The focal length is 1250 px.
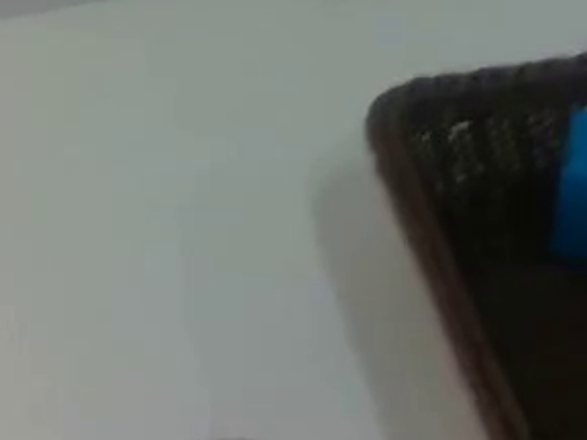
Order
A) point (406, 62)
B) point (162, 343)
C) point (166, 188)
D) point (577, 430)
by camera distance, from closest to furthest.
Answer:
point (577, 430) → point (162, 343) → point (166, 188) → point (406, 62)

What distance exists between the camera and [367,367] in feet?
1.868

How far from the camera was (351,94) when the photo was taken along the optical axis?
72.1 cm

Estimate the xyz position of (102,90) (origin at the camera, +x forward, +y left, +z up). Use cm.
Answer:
(73.3, 11.2, 7.6)

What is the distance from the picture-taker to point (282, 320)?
593 millimetres

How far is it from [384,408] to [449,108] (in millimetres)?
154

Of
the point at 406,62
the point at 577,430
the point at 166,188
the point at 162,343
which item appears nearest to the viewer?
the point at 577,430

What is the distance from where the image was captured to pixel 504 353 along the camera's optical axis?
21.97 inches

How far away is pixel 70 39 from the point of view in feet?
2.533

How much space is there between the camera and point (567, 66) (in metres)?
0.621

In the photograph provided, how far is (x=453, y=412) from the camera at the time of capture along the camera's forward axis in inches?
21.63

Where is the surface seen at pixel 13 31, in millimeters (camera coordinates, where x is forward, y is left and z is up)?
(782, 176, 119)

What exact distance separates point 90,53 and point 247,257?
0.207 metres

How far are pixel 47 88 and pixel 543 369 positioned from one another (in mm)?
345

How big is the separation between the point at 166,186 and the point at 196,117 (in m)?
0.061

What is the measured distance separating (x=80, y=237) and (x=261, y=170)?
4.11 inches

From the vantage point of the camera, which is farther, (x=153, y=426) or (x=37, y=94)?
(x=37, y=94)

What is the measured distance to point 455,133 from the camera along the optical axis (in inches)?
24.26

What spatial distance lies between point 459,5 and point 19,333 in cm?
35.8

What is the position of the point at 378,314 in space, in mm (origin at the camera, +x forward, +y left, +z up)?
(593, -40, -45)

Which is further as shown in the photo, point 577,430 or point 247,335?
point 247,335

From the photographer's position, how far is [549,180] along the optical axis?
63.3cm
